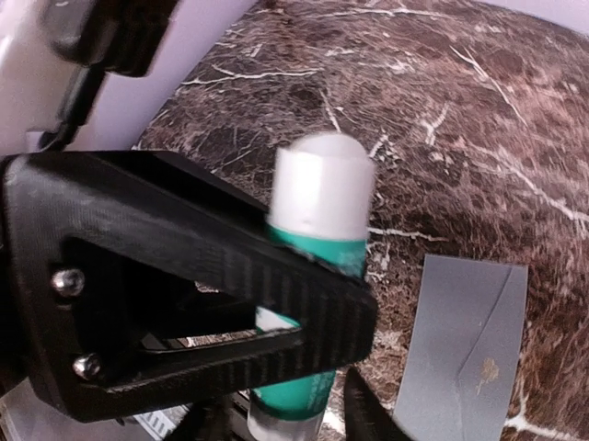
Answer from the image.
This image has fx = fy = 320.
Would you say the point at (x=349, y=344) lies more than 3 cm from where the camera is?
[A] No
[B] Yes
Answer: B
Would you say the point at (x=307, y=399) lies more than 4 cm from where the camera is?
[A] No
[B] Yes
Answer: B
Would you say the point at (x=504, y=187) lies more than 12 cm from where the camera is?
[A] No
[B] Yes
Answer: B
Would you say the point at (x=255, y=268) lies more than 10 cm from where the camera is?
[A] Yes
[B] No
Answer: B
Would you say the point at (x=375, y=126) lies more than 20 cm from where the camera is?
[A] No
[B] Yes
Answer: B
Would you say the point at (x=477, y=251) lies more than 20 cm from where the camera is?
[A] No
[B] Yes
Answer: B
